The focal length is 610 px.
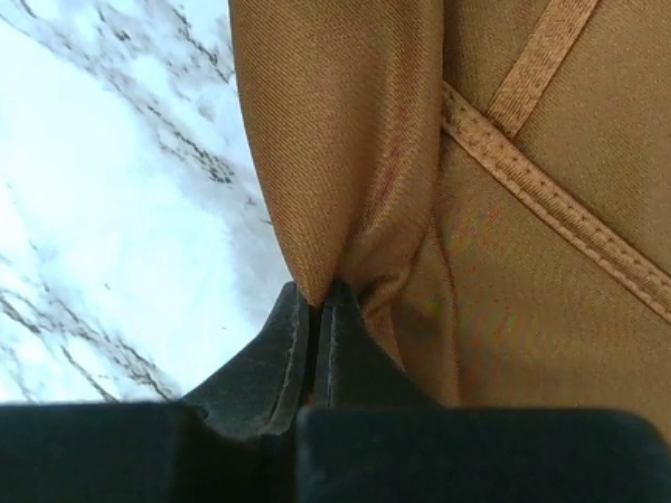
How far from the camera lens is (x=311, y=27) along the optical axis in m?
0.115

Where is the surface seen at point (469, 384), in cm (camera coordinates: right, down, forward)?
(3.4, 3.3, 15.4)

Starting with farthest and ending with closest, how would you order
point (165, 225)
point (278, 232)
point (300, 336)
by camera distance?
point (165, 225) → point (278, 232) → point (300, 336)

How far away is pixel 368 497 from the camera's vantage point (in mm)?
31

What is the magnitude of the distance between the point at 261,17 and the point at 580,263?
0.281 ft

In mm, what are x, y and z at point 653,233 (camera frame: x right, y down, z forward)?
(68, -4, 128)

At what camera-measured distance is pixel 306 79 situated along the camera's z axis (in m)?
0.118

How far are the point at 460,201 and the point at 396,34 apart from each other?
0.041m

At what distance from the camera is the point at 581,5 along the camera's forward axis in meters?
0.117

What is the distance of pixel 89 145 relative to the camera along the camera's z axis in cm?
18.0

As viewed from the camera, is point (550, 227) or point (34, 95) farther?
point (34, 95)

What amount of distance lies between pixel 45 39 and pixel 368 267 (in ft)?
0.386

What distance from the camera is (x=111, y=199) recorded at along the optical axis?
0.600 feet

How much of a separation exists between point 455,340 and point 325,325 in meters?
0.047

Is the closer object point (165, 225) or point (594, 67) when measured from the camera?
point (594, 67)

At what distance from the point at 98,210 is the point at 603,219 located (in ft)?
0.465

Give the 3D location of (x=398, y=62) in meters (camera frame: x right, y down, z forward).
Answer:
(0.012, -0.037, 0.118)

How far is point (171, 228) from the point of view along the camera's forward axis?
17.8 centimetres

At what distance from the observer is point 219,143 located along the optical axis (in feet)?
0.533

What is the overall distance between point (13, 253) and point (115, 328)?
0.045m

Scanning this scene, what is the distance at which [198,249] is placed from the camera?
0.177 meters

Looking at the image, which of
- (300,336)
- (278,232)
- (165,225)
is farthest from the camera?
(165,225)

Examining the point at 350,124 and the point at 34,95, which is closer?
the point at 350,124
